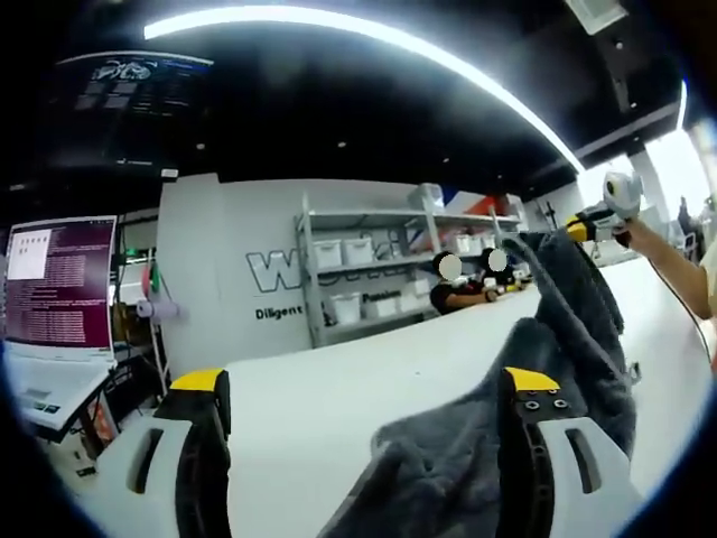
1. closest to cam between the spot at pixel (288, 285) and the spot at pixel (315, 178)? Answer in JSON.
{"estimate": "spot at pixel (288, 285)"}
2. Please tell me the depth of the spot at pixel (416, 112) as seen from the camera. Give it in feet. Round it. Answer in JSON.
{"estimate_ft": 7}
3. What depth does the camera see the spot at pixel (376, 101) at? Give it in feet. Round it. Answer in JSON.
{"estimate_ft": 6}
4. For this image, determine the depth of the spot at pixel (257, 302). Give it in feet. Round it. Answer in JSON.
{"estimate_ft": 8}
5. What depth would a depth sensor at the camera report for the spot at pixel (420, 137)? Give it in feet. Round it. Answer in JSON.
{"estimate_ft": 9}
6. Under 10 ft from the camera, the spot at pixel (438, 75)? Answer in JSON.
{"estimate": true}
